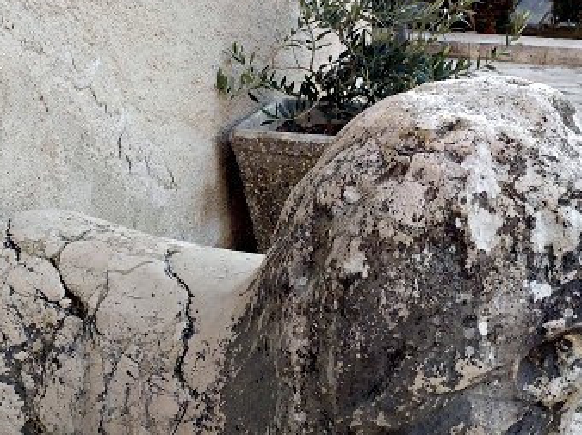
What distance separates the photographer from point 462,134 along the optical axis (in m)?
1.33

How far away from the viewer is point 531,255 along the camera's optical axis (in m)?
1.28

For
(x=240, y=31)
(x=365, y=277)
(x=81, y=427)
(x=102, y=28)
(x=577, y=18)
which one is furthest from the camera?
(x=577, y=18)

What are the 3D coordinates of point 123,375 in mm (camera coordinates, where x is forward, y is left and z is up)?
(1715, 315, -297)

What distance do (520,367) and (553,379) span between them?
62 mm

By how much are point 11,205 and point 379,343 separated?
4.19 feet

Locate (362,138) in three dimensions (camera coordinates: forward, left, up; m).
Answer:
(1.43, -0.11, 0.12)

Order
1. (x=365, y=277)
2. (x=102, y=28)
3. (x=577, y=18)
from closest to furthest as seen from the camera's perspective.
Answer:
1. (x=365, y=277)
2. (x=102, y=28)
3. (x=577, y=18)

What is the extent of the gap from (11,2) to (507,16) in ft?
26.3

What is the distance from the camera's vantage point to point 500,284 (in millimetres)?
1263

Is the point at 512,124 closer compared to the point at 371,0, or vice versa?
the point at 512,124

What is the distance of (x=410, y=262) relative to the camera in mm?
1278

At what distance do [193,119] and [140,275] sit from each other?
5.00 ft

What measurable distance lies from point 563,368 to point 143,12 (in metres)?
1.93

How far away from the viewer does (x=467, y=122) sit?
1.35 metres

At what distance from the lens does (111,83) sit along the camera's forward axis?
2.68 meters

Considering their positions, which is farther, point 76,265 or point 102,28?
point 102,28

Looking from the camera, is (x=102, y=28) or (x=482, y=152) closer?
(x=482, y=152)

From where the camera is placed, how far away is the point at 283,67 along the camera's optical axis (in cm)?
393

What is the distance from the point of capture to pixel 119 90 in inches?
107

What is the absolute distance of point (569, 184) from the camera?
1316 millimetres

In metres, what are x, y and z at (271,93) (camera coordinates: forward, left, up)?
(3.90, 0.08, 0.52)

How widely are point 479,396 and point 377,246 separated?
262 mm
